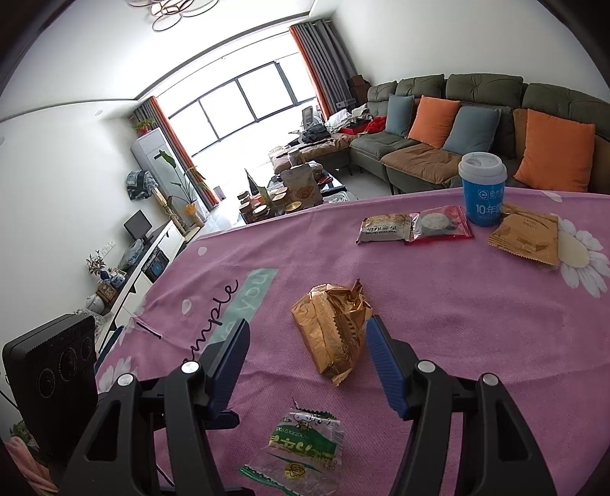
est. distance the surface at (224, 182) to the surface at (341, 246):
4.36 m.
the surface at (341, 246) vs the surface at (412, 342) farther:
The surface at (341, 246).
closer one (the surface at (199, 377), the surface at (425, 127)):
The surface at (199, 377).
